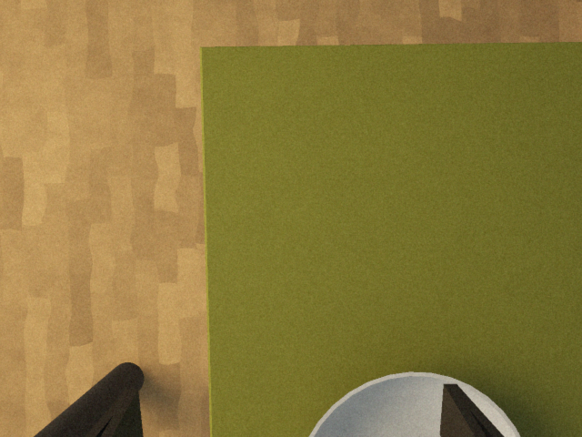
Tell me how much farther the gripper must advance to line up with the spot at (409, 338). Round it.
23 cm
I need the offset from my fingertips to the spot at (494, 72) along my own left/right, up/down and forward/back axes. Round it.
Right 18 cm; up 11 cm; forward 30 cm
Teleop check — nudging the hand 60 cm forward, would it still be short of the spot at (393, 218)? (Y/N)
N
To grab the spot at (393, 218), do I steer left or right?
Right
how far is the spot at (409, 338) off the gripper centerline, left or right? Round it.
Right 10 cm
